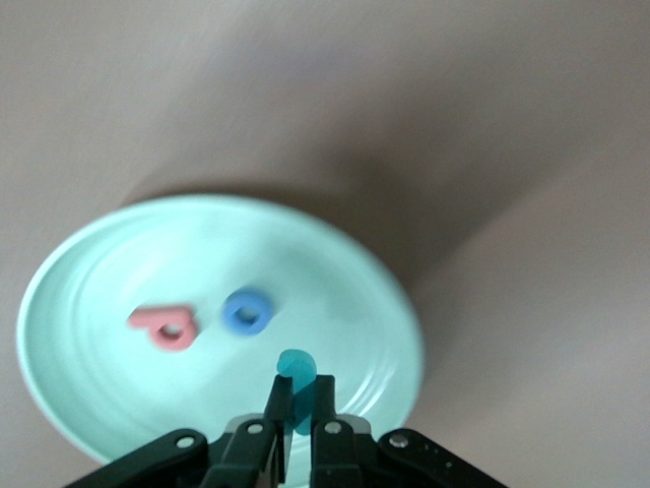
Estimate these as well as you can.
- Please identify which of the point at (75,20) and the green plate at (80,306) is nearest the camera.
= point at (75,20)
